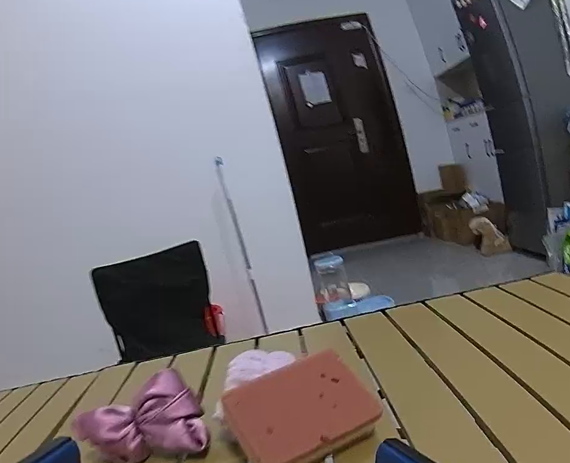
* **lens-to-black folding chair @ [161, 300] distance:** 1.32 m
* **lens-to-pink-topped sponge block @ [305, 412] distance:** 0.30 m
* **lens-to-fridge @ [527, 97] distance:** 2.28 m
* **lens-to-point [387, 146] distance:** 4.09 m
* **lens-to-shiny pink satin bow @ [146, 424] distance:** 0.33 m
* **lens-to-point [555, 45] distance:** 2.25 m
